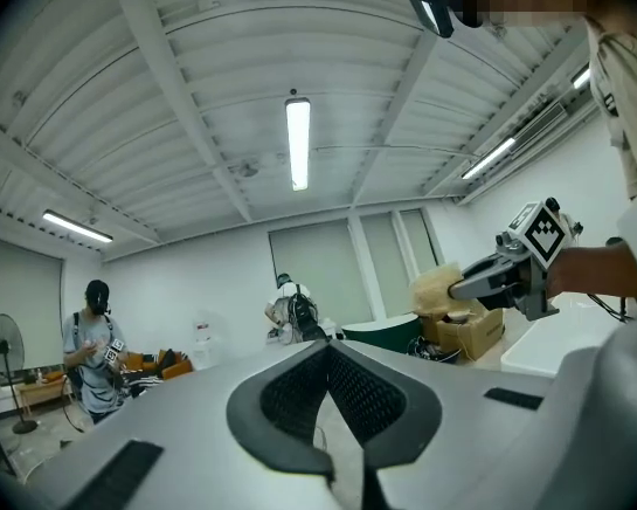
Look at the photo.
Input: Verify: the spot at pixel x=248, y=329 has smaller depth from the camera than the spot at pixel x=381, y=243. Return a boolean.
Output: True
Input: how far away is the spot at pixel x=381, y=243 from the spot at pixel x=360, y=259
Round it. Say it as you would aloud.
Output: Two feet.
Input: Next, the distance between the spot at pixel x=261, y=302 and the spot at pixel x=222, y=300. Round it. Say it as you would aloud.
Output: Two feet.
